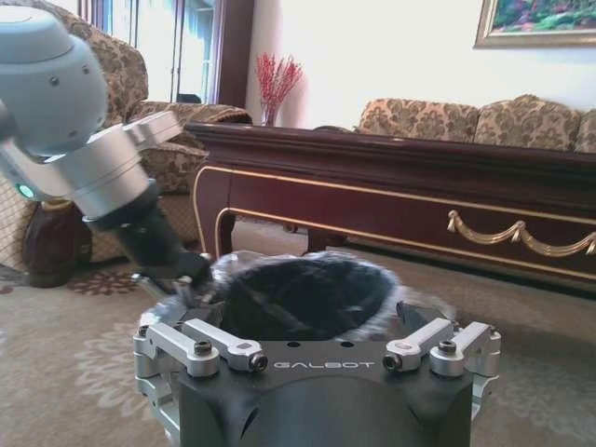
Depth check: is the spot at [180, 35] in front of the spot at [128, 90] from the camera's point of view?
a) No b) Yes
a

Work out how far the spot at [495, 402] is from the spot at [128, 101].
a) 0.97 m b) 0.49 m c) 3.80 m d) 1.92 m
d

depth from camera for the spot at [128, 101]
a) 1.82 m b) 0.83 m
a

Please estimate how far the spot at [420, 107] lies from the spot at [64, 117].
a) 1.14 m b) 2.46 m
b

Find the distance between the spot at [535, 247] and the spot at [128, 90].
a) 1.13 m b) 1.88 m
b

